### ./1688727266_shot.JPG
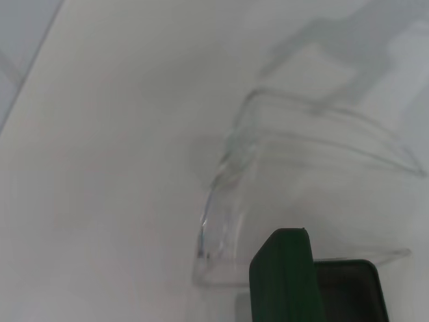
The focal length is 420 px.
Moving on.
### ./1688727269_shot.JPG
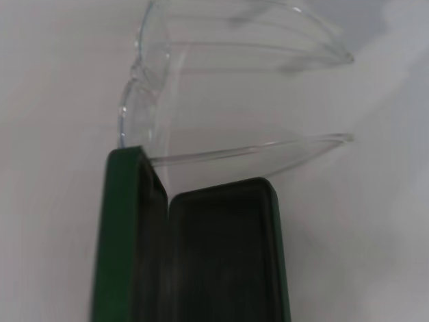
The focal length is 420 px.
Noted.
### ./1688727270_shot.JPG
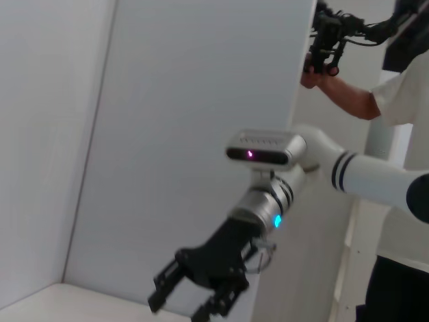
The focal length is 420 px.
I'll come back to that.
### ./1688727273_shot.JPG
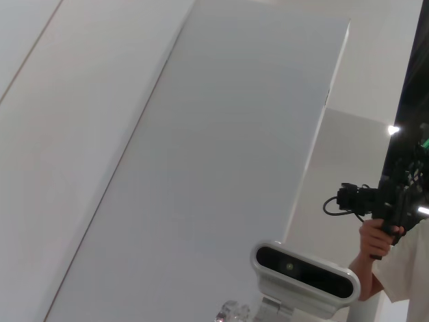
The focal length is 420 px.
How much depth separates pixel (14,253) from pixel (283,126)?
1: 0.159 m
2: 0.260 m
2
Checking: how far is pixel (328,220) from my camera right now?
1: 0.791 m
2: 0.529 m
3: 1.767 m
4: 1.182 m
3
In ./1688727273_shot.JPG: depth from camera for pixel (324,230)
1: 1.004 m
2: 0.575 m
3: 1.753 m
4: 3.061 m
3
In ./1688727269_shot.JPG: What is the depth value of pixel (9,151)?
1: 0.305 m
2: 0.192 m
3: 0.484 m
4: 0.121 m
1
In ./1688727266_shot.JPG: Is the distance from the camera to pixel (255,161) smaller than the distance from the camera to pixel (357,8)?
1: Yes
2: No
1
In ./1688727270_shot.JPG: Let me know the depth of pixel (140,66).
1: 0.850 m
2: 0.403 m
1
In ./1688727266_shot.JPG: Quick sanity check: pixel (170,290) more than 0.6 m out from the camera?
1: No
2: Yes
1
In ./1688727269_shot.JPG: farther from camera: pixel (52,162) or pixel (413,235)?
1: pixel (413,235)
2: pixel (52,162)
2
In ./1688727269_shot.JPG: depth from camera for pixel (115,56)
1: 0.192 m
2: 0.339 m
2
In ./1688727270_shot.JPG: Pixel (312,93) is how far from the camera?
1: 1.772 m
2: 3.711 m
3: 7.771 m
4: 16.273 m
1
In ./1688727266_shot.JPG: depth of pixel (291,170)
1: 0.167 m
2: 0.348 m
2
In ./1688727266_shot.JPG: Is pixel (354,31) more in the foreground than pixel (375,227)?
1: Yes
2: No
2
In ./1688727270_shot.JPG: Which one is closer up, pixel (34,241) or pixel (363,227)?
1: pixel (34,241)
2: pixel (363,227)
1
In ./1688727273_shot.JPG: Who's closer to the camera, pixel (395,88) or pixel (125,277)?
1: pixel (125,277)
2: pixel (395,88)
1
